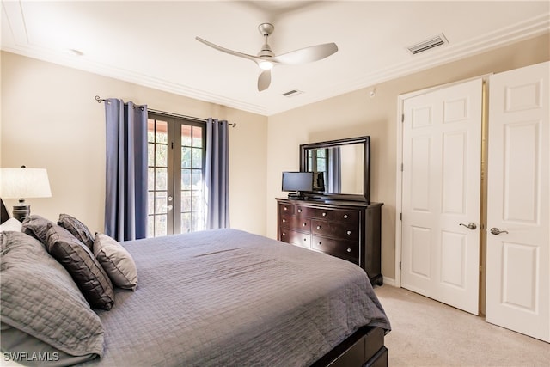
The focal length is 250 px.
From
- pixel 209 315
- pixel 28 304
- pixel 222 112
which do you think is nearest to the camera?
pixel 28 304

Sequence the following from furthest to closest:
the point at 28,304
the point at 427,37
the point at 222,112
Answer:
1. the point at 222,112
2. the point at 427,37
3. the point at 28,304

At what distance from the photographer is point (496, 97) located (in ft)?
7.63

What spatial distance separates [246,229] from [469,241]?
3.41 m

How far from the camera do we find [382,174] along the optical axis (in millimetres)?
3367

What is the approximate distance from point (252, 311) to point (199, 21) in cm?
240

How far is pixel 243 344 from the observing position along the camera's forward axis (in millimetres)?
1063

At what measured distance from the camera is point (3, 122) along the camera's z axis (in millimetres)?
2625

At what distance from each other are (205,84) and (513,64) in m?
3.62

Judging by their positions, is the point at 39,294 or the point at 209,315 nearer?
the point at 39,294

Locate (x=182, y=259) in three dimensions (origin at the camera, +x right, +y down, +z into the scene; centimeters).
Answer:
(-73, 59, 195)

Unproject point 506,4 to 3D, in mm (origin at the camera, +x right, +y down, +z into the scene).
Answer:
(1860, -1436, 1989)

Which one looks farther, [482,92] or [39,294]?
[482,92]

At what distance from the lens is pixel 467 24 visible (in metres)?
2.24

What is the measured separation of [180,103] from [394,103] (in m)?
3.14

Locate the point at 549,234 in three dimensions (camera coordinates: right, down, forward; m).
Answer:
(2.31, 0.43, 2.08)

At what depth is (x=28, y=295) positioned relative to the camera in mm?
805

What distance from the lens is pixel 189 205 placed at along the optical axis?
13.4 ft

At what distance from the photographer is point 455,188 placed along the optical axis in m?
2.68

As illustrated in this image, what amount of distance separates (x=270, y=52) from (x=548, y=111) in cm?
241

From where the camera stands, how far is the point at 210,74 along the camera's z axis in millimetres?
3367

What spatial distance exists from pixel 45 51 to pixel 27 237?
2.65 metres

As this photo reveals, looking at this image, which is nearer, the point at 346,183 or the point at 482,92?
the point at 482,92
